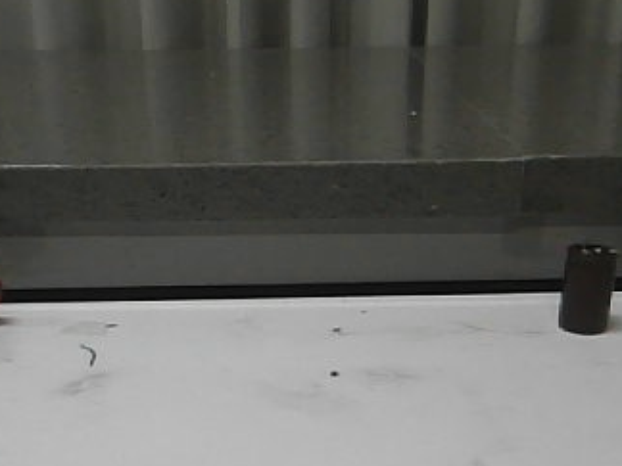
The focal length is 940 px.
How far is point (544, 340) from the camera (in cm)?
58.6
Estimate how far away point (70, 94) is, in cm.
123.7
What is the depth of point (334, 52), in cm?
127.4
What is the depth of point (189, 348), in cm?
58.9
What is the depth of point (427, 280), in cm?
66.5
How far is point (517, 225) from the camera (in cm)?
64.8
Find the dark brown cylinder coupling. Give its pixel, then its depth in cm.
(586, 292), 57.8 cm
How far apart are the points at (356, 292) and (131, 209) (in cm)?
16.6
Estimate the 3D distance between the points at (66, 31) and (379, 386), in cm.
87.5
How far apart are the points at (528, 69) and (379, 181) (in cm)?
70.5
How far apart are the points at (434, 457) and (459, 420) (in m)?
0.041
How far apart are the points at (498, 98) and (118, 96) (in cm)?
52.8
